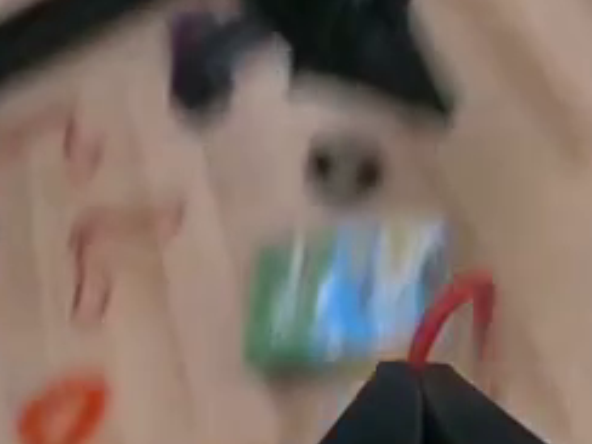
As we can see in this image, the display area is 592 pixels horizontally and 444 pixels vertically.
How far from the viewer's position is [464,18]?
0.53m

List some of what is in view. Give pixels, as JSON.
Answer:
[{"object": "red rubber band", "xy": [447, 314]}]

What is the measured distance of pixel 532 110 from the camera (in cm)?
46.7

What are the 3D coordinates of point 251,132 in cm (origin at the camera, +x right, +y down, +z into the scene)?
(-3.0, -6.2, 55.3)

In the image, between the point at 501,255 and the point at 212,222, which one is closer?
the point at 501,255

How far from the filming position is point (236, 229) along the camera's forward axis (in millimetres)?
511

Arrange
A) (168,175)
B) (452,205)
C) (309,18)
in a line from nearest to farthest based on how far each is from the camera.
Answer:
(309,18), (452,205), (168,175)

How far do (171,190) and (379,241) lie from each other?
18.4 centimetres

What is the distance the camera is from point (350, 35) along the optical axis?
36.0cm

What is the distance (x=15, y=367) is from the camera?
525 millimetres

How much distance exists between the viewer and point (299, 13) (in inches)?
13.90

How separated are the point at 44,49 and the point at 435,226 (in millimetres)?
422

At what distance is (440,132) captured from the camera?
1.595 ft

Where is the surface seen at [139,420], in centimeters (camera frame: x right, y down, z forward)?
(-9.1, 11.7, 46.5)

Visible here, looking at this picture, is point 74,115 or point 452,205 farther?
point 74,115

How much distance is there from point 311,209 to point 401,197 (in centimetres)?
5.8

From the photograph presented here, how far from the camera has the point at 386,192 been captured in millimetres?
478

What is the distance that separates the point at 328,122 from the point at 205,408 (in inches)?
8.02
